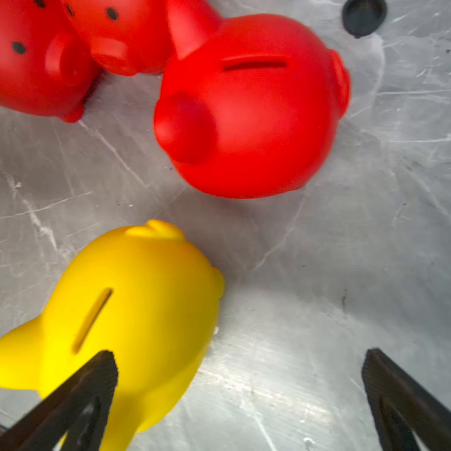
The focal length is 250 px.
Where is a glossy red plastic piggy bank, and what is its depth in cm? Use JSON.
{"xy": [123, 27], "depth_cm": 17.8}
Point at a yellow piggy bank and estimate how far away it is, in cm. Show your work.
Position in the image: (133, 303)
Edge pixels: (58, 282), (180, 397)
Size in pixels = √((180 - 58)² + (397 - 282)²) = 168 px
Real size ≈ 8.8 cm
Distance = focal length × real size / size in pixels = 250 × 8.8 / 168 = 13.1 cm
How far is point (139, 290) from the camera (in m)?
0.126
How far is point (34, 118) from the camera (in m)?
0.277
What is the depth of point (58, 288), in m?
0.138
